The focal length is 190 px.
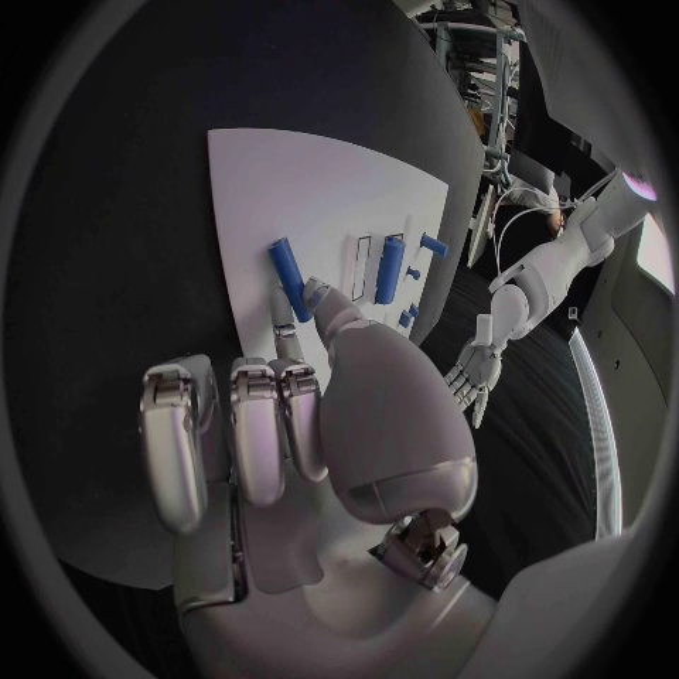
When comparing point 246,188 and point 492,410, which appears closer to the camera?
point 246,188

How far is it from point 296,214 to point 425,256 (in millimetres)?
285

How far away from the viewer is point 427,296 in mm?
465

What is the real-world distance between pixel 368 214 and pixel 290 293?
111 mm

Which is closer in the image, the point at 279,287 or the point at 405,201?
the point at 279,287

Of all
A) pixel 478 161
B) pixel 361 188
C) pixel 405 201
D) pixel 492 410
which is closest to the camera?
pixel 361 188

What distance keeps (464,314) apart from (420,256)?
166.0 cm

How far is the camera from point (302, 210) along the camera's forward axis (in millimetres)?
125

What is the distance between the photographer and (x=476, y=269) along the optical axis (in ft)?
6.88

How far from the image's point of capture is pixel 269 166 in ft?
0.31

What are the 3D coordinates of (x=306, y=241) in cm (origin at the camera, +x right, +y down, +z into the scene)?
(-2.2, -6.1, 13.9)

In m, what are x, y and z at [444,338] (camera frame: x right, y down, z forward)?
(0.858, -0.001, 1.335)

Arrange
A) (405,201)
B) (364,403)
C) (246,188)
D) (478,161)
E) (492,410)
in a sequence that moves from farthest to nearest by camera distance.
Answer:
(492,410)
(478,161)
(405,201)
(246,188)
(364,403)

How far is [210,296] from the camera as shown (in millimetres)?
106

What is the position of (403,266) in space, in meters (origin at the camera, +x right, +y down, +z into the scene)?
(0.104, -0.087, 0.266)

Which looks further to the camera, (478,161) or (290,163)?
(478,161)

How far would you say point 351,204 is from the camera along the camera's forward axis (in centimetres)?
15.4

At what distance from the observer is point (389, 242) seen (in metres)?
0.18

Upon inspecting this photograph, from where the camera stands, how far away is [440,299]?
2.020ft

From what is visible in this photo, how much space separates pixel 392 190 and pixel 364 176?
0.05 meters

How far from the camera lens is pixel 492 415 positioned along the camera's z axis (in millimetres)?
868

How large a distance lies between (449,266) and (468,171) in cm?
24.4

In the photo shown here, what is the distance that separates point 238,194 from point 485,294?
2.61 metres
